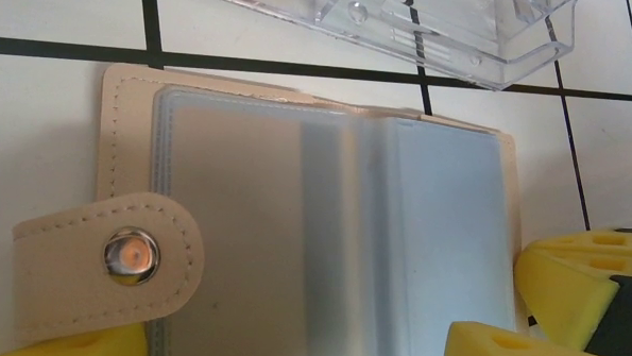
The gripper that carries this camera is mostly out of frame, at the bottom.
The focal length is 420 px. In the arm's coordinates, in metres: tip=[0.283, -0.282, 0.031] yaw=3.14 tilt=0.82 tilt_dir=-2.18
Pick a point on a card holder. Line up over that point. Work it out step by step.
Card holder: at (270, 280)
Going straight down, the gripper lands at: (263, 331)
Error right in the image: about 0.003 m
Error up in the image: about 0.013 m
Image right, in the arm's axes = (cos(yaw), sin(yaw)) = (cos(3.14), sin(3.14)) = (-1.000, 0.002)
Image up, in the arm's axes = (-sin(yaw), cos(yaw)) = (-0.002, -1.000)
Move = error right * image right + error up * image up = 0.003 * (-1.000, 0.002) + 0.013 * (-0.002, -1.000) = (-0.003, -0.013) m
New position = tip + move = (0.283, -0.282) + (-0.003, -0.013) = (0.280, -0.295) m
Distance to move = sqrt((-0.003)^2 + (-0.013)^2) = 0.013 m
Lined up before moving (within 0.02 m)? 0.013 < 0.02, so yes
